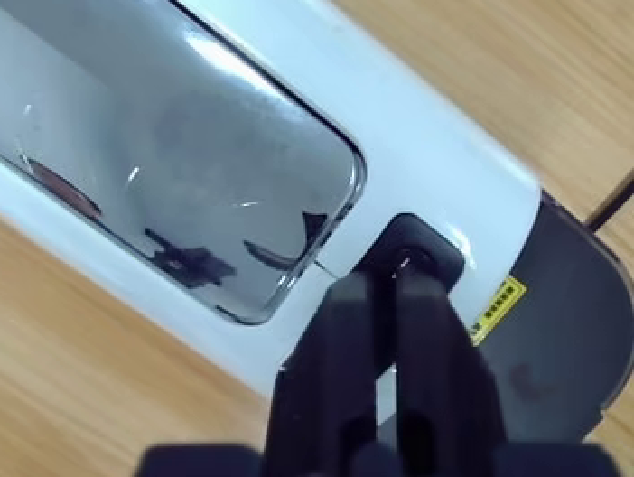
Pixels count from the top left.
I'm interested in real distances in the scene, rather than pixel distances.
The vector from pixel x=607, y=140 to pixel x=179, y=33 has a length of twenty-eight centimetres.
Taking depth into account, pixel x=165, y=246 and pixel x=226, y=67 are four centimetres apart.
The distance from the camera to pixel x=165, y=246 is thirteen centimetres.
The camera depth at pixel x=226, y=67 is twelve centimetres.
In this image, pixel x=607, y=140 is behind pixel x=602, y=376 by roughly fifteen centimetres.
